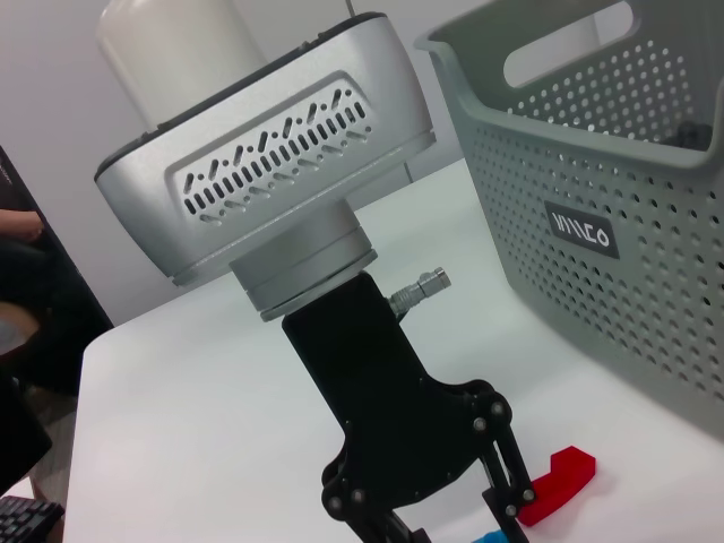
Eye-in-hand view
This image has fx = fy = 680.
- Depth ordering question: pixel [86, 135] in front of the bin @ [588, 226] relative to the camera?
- No.
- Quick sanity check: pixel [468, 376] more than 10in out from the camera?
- Yes.
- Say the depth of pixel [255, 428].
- Roughly 0.48m.
